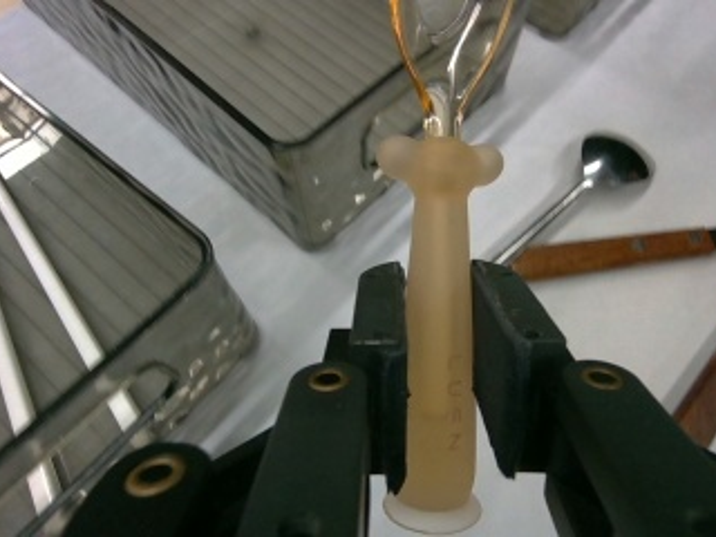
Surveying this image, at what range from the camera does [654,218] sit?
22.6 cm

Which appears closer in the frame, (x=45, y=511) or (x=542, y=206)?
(x=45, y=511)

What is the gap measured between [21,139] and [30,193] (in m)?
0.03

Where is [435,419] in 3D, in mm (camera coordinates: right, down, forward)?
(15, 28, 90)

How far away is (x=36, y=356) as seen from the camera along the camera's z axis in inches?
8.15

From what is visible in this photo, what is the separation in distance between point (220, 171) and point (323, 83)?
0.08 m

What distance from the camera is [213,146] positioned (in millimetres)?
212

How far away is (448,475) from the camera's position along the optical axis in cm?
9.2

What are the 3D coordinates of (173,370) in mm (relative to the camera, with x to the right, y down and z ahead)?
(-59, 33, 161)

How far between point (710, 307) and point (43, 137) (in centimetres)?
33.0

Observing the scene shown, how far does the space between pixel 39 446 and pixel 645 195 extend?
0.853ft

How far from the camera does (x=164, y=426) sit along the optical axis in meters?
0.19

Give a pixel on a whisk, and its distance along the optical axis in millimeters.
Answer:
(437, 325), 86 millimeters

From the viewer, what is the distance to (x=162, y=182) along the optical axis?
24.5cm

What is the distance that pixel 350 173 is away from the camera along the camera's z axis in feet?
0.64

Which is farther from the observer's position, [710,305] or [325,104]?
[325,104]

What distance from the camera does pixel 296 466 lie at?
55 millimetres

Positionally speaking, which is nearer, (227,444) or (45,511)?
(45,511)
